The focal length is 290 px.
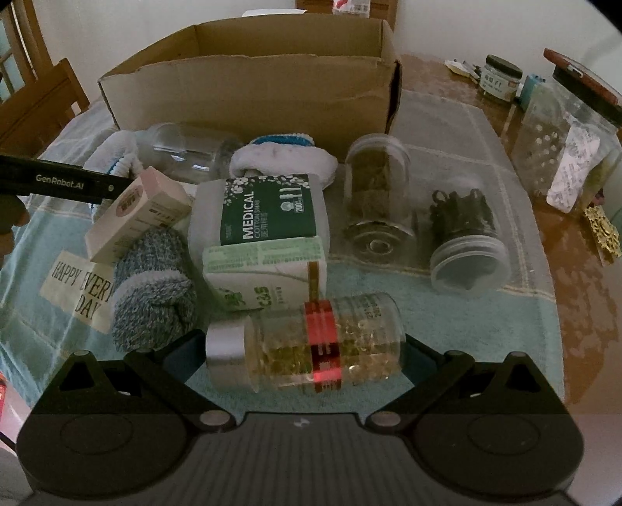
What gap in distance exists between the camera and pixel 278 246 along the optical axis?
14.8 centimetres

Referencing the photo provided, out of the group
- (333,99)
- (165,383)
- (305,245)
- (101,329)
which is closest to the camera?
(165,383)

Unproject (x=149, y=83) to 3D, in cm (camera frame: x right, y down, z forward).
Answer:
(-14.1, -16.6, 19.7)

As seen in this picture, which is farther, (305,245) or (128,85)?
(128,85)

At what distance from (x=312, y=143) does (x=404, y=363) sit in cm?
18.8

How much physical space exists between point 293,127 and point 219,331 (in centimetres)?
18.1

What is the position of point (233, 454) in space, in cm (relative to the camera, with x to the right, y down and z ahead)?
(-1.3, 3.4, 4.4)

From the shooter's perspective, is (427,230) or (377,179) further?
(427,230)

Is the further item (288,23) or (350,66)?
(288,23)

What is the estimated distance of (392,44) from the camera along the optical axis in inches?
7.33

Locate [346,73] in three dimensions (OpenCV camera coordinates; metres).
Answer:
(0.030, -0.139, 0.174)

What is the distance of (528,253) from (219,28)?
0.481m

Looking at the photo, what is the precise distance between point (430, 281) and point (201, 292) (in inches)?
6.03

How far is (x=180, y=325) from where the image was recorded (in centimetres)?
14.9

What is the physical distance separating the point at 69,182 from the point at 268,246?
0.432 feet

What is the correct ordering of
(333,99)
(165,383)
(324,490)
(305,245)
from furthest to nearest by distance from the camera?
(333,99)
(305,245)
(165,383)
(324,490)

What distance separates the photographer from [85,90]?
1196mm

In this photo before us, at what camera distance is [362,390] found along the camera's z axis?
0.486 ft

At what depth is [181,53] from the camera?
30.5cm

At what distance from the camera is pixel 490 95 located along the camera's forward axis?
0.363 metres

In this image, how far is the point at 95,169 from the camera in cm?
19.4

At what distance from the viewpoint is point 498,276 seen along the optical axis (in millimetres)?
152

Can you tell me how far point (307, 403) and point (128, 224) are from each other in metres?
0.154
